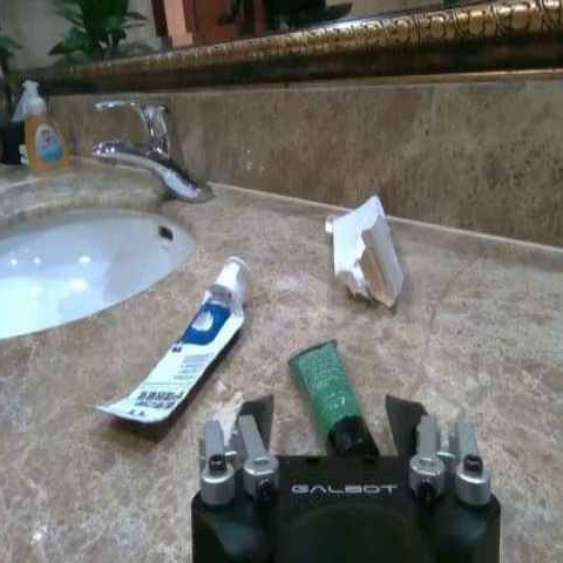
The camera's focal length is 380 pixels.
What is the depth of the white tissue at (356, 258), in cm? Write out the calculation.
Physical size ≈ 5.6 cm
Edge pixels: (334, 266), (393, 247)
Size in pixels = √((393 - 334)² + (266 - 247)²) = 62 px
Depth = focal length × physical size / size in pixels = 380 × 5.6 / 62 = 34.3 cm
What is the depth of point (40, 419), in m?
0.25
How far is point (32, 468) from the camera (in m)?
0.22
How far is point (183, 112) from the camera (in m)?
0.72
